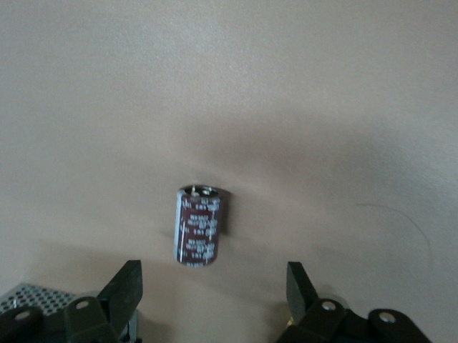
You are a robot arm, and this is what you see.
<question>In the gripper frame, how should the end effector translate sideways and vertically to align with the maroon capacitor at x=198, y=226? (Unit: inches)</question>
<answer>left 0.4 in, then up 1.2 in</answer>
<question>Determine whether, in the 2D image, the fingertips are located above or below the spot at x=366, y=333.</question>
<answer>above</answer>
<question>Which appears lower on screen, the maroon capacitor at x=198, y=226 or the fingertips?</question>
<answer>the fingertips</answer>
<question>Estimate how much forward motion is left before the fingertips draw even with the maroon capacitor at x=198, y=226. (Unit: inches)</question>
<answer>0.3 in</answer>
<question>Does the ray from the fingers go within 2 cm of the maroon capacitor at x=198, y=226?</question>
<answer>no</answer>
